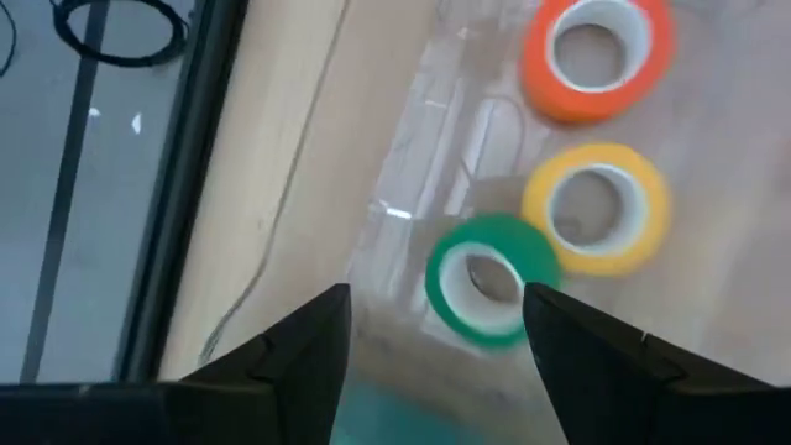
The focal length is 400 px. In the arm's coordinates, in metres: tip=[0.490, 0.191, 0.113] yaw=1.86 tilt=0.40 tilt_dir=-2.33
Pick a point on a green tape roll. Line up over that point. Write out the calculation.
Green tape roll: pixel (488, 278)
Spot straight below the gripper: (456, 265)
Gap right in the picture ≈ 0.015 m
Gap up in the picture ≈ -0.009 m
Picture right, in the arm's axes = (cos(yaw), sin(yaw)) = (cos(1.86), sin(1.86)) = (-0.285, 0.958)
Picture up, in the arm's axes = (-sin(yaw), cos(yaw)) = (-0.958, -0.285)
Move = gap right × picture right + gap up × picture up = 0.015 × (-0.285, 0.958) + (-0.009) × (-0.958, -0.285) = (0.004, 0.017) m
New position = tip + move = (0.490, 0.191) + (0.004, 0.017) = (0.494, 0.208) m
Length of the move = √(0.004² + 0.017²) = 0.017 m
Already lined up (within 0.02 m)? 0.017 < 0.02, so yes
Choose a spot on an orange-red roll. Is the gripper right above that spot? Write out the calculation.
Orange-red roll: pixel (597, 52)
Spot straight below the gripper: (456, 265)
Gap right in the picture ≈ 0.069 m
Gap up in the picture ≈ 0.106 m
Picture right, in the arm's axes = (cos(yaw), sin(yaw)) = (cos(1.86), sin(1.86)) = (-0.285, 0.958)
Picture up, in the arm's axes = (-sin(yaw), cos(yaw)) = (-0.958, -0.285)
Move = gap right × picture right + gap up × picture up = 0.069 × (-0.285, 0.958) + 0.106 × (-0.958, -0.285) = (-0.121, 0.036) m
New position = tip + move = (0.490, 0.191) + (-0.121, 0.036) = (0.369, 0.227) m
Length of the move = √((-0.121)² + 0.036²) = 0.126 m
Lined up (within 0.02 m)? 0.126 ≥ 0.02, so no
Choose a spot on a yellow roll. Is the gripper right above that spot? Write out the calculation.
Yellow roll: pixel (600, 207)
Spot straight below the gripper: (456, 265)
Gap right in the picture ≈ 0.070 m
Gap up in the picture ≈ 0.028 m
Picture right, in the arm's axes = (cos(yaw), sin(yaw)) = (cos(1.86), sin(1.86)) = (-0.285, 0.958)
Picture up, in the arm's axes = (-sin(yaw), cos(yaw)) = (-0.958, -0.285)
Move = gap right × picture right + gap up × picture up = 0.070 × (-0.285, 0.958) + 0.028 × (-0.958, -0.285) = (-0.047, 0.059) m
New position = tip + move = (0.490, 0.191) + (-0.047, 0.059) = (0.443, 0.250) m
Length of the move = √((-0.047)² + 0.059²) = 0.075 m
Lined up (within 0.02 m)? 0.075 ≥ 0.02, so no
